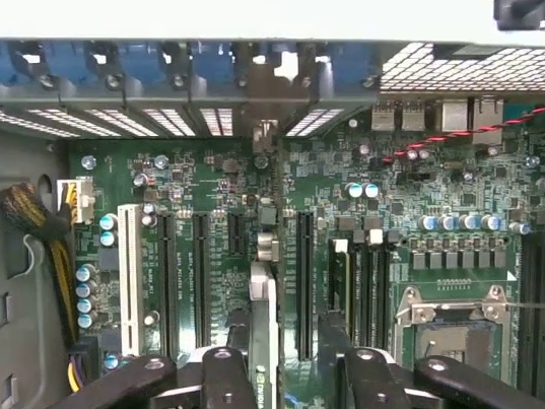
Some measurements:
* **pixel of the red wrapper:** red wrapper not found
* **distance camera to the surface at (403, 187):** 9.7 in
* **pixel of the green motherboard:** (426, 186)
